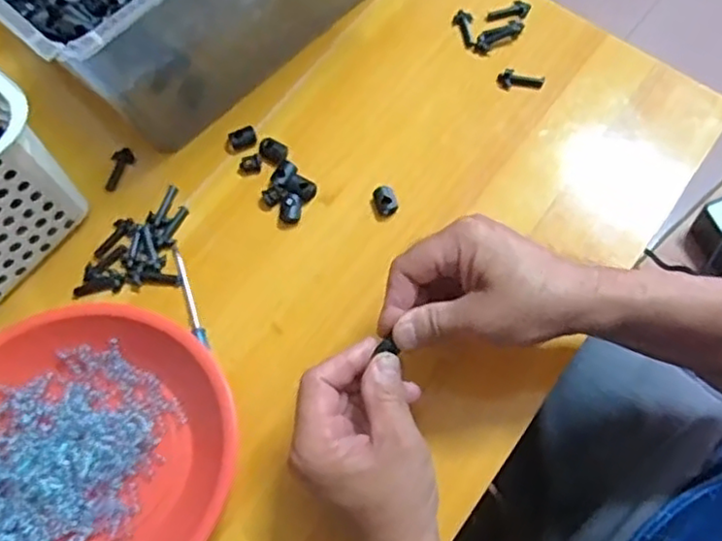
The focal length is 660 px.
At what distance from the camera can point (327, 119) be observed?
52.3 centimetres

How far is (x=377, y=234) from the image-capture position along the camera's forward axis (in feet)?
1.607

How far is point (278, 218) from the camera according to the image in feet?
1.640

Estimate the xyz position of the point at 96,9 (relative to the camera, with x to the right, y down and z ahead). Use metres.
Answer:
(-0.186, -0.187, 0.525)

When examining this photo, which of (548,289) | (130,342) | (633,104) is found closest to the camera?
(548,289)

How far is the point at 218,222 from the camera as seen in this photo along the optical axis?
504mm

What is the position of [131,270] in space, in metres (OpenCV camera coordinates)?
(-0.159, 0.001, 0.498)

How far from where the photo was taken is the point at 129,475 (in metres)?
0.436

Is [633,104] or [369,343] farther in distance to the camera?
[633,104]

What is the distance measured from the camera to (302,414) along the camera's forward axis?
0.369 meters

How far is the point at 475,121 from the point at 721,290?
0.782ft

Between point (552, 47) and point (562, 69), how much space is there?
0.022 metres

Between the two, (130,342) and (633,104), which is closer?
(130,342)

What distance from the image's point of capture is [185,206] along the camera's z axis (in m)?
0.513

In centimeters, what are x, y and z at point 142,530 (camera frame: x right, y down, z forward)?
(-13.4, 16.3, 42.4)

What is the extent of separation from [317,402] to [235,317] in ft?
0.412

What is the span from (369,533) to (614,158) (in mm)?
340

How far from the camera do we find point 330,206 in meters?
0.501

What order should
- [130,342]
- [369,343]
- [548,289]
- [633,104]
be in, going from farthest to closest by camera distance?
1. [633,104]
2. [130,342]
3. [369,343]
4. [548,289]

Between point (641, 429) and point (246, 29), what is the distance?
1.339ft

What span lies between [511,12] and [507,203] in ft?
0.549

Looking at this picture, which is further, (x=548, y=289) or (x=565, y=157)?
(x=565, y=157)

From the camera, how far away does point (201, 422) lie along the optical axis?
0.449 metres
